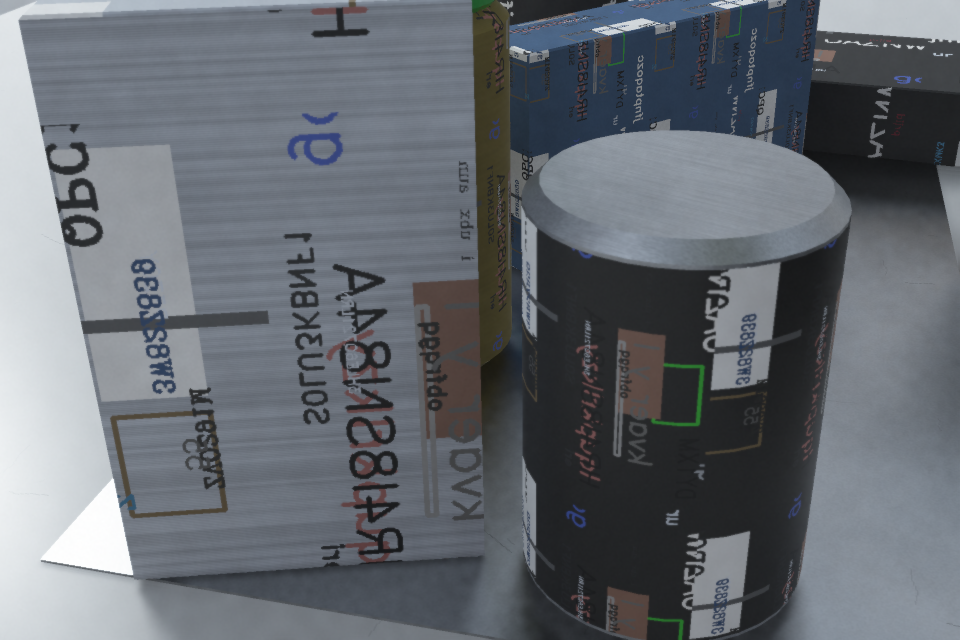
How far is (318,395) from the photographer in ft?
0.957

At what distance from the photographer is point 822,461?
35.6 centimetres

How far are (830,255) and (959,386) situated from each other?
172mm

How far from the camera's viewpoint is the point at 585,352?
25.6 cm

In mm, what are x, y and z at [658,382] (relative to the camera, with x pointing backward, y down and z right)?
(-250, 13, 38)

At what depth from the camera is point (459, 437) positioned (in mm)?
301

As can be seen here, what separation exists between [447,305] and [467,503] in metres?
0.060

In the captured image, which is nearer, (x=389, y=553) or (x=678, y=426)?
(x=678, y=426)

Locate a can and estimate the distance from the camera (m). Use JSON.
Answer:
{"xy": [675, 377], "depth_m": 0.249}

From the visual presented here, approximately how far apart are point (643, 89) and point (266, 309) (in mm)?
239

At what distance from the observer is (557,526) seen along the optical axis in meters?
0.285

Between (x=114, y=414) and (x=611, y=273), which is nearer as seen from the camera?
(x=611, y=273)

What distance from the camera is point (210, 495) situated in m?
0.303

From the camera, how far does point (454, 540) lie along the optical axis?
1.039ft

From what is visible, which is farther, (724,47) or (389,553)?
(724,47)

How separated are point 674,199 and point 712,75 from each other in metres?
0.250

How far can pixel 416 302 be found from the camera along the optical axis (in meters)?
0.282

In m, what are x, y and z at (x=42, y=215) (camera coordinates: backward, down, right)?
(-0.539, -0.048, -0.201)
